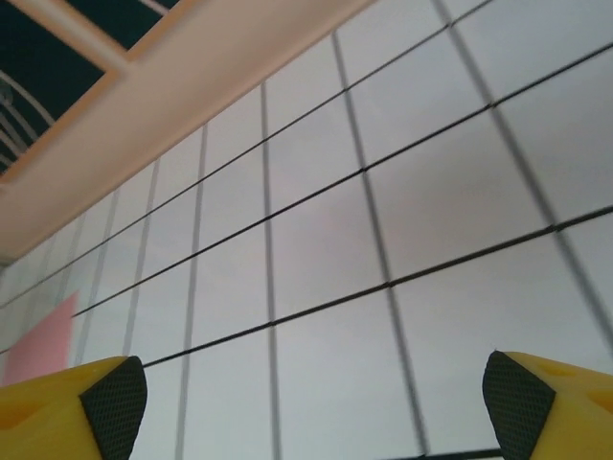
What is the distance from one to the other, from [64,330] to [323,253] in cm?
41.3

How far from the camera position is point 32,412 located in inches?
2.66

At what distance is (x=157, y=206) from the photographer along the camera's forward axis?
48.3 cm

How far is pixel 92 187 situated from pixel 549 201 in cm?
64.5

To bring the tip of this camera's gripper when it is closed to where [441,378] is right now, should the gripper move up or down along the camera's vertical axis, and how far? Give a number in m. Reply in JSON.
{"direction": "down", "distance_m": 0.045}

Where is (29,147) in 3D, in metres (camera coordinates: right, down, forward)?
(-0.409, -0.128, 0.552)

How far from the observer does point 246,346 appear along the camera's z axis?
0.301 metres

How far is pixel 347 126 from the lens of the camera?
333mm

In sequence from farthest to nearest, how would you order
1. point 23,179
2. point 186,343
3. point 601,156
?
point 23,179
point 186,343
point 601,156

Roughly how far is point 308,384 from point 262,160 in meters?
0.226

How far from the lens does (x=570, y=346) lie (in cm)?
18.0

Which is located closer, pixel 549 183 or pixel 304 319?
pixel 549 183

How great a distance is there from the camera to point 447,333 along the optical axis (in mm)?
216

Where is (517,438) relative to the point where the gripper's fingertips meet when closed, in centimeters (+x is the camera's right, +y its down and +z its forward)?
(4.3, 0.9, -1.4)

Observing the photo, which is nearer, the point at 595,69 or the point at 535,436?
the point at 535,436

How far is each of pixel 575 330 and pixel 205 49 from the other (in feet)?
1.472

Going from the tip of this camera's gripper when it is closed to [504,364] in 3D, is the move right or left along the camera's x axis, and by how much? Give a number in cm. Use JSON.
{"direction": "right", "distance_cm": 4.2}

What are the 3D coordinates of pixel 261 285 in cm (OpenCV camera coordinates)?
(-3.7, 4.3, 31.7)

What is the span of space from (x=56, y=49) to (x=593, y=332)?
562mm

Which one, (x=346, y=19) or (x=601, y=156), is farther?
(x=346, y=19)

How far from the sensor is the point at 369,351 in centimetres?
23.9

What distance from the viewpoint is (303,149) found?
0.356 m

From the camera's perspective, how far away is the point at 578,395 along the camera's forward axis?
6.7 cm

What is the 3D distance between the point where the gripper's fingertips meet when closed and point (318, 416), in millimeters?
170

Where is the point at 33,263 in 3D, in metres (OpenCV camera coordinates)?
(-0.499, 0.053, 0.685)

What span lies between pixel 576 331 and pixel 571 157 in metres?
0.098

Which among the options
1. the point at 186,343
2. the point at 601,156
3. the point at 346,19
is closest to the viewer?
the point at 601,156
